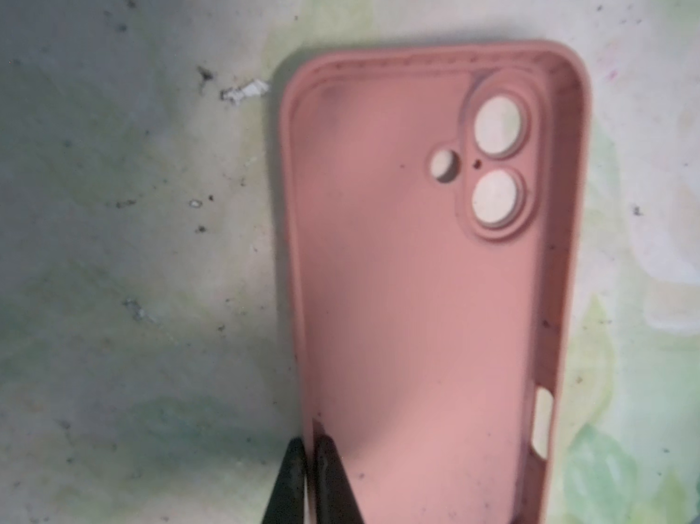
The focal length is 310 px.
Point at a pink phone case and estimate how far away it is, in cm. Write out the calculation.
Position in the image: (416, 303)
Edges: (290, 279), (569, 287)
Size in pixels = √((569 - 290)² + (287 - 279)²) = 279 px
Actual size ≈ 7.7 cm
Distance = focal length · actual size / size in pixels = 310 · 7.7 / 279 = 8.6 cm
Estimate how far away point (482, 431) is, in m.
0.095
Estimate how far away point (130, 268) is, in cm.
8.0
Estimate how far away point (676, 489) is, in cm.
11.8
